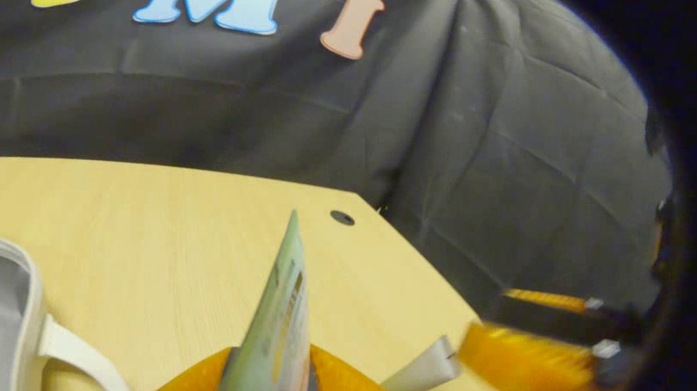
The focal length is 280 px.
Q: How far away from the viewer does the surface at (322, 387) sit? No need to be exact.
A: 0.09 m
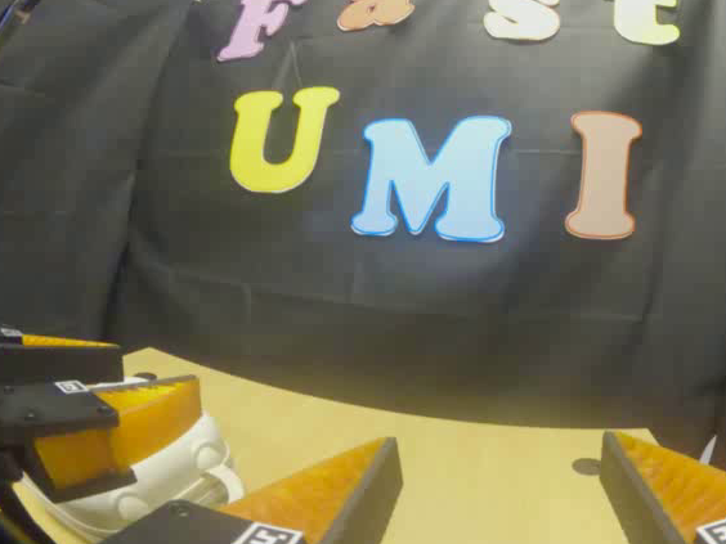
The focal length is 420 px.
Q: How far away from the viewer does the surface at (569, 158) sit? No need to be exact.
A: 0.71 m
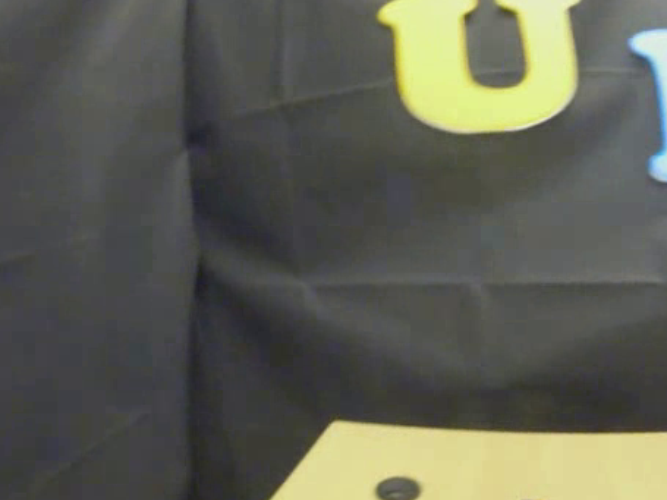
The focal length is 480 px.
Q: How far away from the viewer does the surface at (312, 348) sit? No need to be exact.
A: 0.97 m
